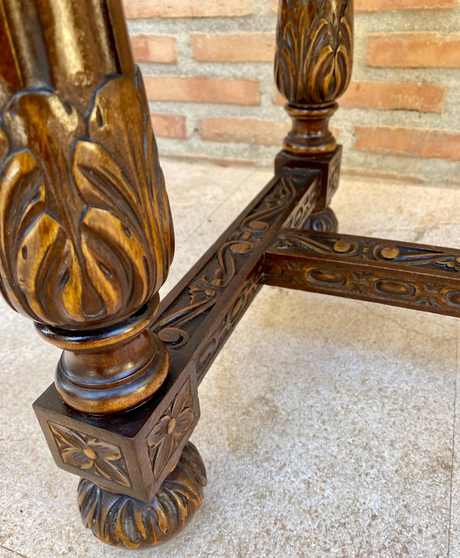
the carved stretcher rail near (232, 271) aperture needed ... 0.052 m
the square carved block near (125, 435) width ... 0.059 m
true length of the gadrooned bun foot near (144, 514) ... 0.091 m
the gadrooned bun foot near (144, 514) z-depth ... 0.563 m
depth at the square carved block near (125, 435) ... 0.492 m
